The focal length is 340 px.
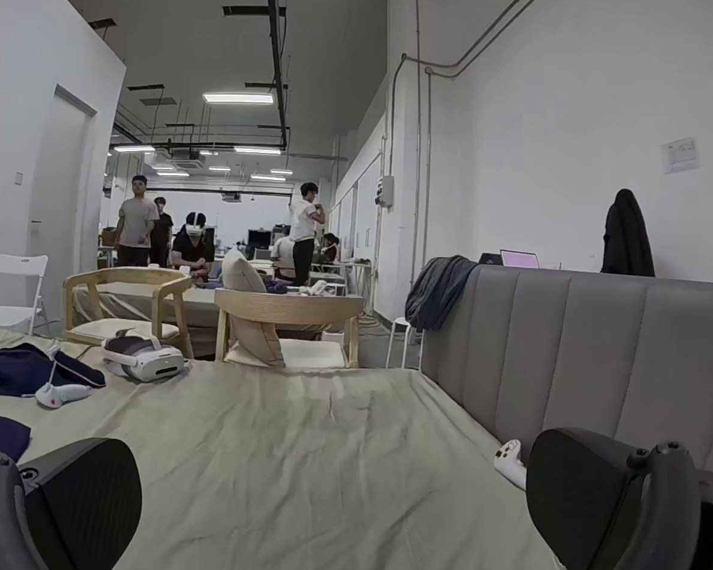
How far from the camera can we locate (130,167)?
6589 millimetres

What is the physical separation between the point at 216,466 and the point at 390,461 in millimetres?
315

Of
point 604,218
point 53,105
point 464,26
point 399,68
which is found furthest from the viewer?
point 399,68

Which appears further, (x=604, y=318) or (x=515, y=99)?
(x=515, y=99)

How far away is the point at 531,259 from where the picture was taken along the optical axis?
2087 mm

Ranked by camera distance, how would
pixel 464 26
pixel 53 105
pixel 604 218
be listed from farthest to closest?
1. pixel 464 26
2. pixel 53 105
3. pixel 604 218

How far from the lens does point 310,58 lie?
19.403 ft

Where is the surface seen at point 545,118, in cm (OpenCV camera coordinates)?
(148.3, -125.3, 219.1)

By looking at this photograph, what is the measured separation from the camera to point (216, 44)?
17.419ft

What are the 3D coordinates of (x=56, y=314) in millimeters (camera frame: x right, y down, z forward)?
(-3026, 343, 2577)

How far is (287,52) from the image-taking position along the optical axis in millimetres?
5719

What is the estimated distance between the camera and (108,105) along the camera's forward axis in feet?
9.615

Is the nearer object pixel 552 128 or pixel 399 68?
pixel 552 128

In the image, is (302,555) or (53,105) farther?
(53,105)

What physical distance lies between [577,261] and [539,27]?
195.2 centimetres

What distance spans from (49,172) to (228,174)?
5.021 meters

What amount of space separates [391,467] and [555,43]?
9.609 feet

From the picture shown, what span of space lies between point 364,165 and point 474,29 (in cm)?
311.6

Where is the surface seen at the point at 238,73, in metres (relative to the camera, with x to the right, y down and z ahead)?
(-2.562, -4.709, 6.367)

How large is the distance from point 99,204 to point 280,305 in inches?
142.40

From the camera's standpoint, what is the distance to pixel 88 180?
2861 mm

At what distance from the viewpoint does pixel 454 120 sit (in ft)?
12.145

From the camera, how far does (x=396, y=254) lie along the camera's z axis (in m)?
3.958
